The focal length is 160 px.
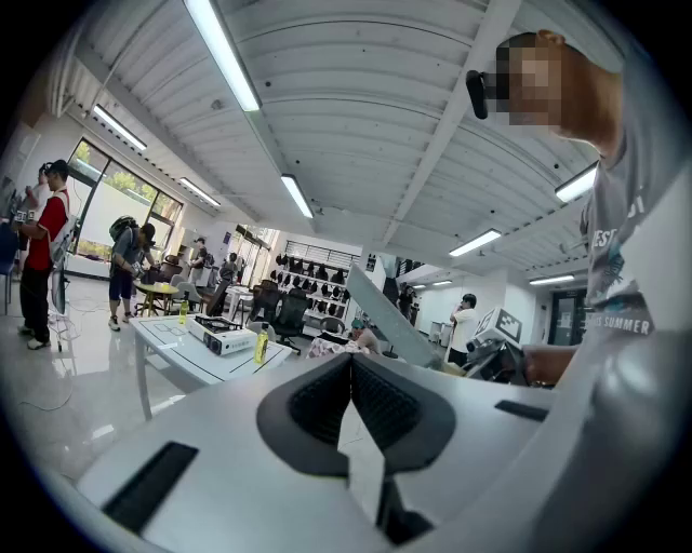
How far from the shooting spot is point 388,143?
4.929 ft

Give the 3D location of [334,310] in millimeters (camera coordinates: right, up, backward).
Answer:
(-342, -777, -3748)

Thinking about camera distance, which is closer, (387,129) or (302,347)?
(387,129)

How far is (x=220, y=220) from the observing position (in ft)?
13.111

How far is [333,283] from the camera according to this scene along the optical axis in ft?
12.396

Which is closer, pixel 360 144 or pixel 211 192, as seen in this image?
pixel 360 144

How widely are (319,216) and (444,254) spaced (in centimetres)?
343.4

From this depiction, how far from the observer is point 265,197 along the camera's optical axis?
3.173 metres

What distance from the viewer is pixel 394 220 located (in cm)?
282.7

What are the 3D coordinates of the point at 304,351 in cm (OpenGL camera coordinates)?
(-85.3, -141.5, -289.1)

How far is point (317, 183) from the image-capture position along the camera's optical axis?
8.286 feet

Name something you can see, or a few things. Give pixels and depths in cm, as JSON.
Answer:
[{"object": "stove", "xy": [222, 338], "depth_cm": 63.2}]

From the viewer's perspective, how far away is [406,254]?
4.245 m

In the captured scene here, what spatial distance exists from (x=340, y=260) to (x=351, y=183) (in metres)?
2.371

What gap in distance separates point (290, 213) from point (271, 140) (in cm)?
228.4

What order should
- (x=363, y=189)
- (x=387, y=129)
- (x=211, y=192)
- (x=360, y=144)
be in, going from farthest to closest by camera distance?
(x=211, y=192) > (x=363, y=189) > (x=360, y=144) > (x=387, y=129)

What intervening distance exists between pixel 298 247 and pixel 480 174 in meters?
4.282

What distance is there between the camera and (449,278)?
453.2 cm
